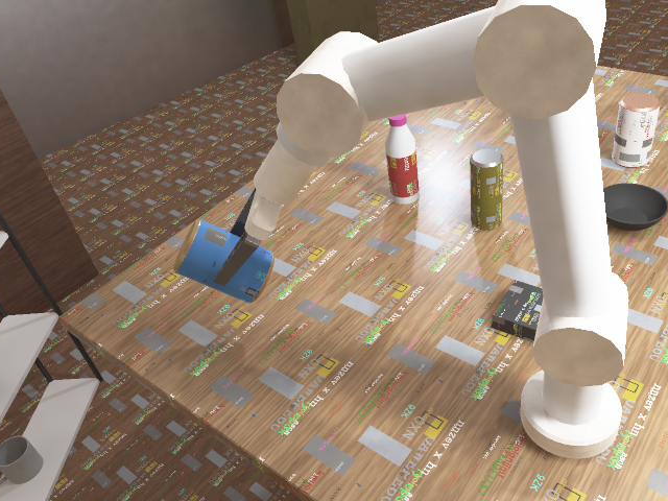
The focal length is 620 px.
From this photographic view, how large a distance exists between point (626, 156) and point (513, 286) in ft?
1.35

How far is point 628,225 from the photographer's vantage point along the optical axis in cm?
96.4

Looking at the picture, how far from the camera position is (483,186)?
3.269ft

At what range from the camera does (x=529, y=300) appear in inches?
34.62

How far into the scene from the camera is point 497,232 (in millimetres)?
1049

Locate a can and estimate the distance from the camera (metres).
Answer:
(635, 129), 1.077 metres

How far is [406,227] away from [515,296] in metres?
0.27

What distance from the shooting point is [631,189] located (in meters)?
1.04

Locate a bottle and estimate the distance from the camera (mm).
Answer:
[402,162], 1093 mm

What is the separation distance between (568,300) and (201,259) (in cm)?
42.9

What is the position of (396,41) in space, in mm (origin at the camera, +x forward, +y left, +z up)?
(540, -54, 182)

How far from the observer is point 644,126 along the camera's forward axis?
1.07 m

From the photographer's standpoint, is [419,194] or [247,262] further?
[419,194]

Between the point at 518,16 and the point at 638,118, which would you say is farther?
the point at 638,118

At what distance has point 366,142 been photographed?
1344mm

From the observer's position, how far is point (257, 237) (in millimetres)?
686

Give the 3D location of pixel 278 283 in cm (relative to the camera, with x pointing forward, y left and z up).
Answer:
(103.6, 9.2, -5.4)

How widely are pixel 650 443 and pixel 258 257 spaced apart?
0.52m

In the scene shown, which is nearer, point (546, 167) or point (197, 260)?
point (546, 167)

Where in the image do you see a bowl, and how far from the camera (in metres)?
(634, 206), 1.035 metres
